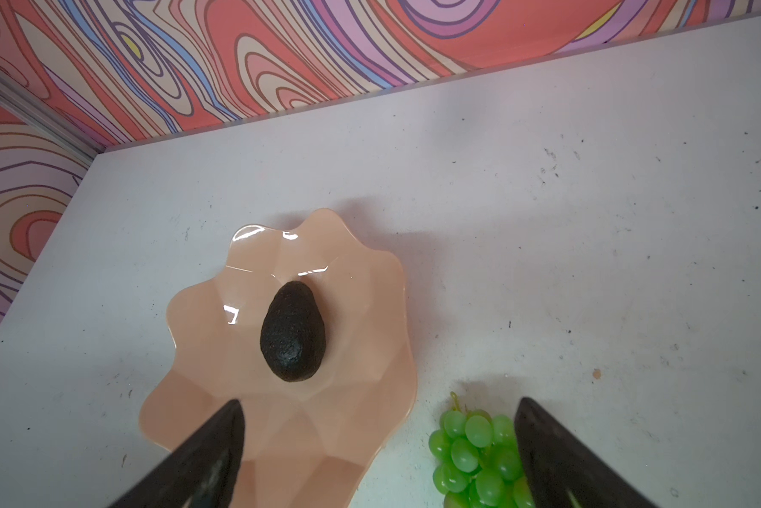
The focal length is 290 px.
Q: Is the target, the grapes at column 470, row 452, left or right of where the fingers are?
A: That's right.
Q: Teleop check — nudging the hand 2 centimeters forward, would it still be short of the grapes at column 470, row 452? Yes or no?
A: Yes
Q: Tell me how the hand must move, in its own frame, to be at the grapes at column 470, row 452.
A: Go 6.7 centimeters right, 12.1 centimeters down and 5.7 centimeters forward.
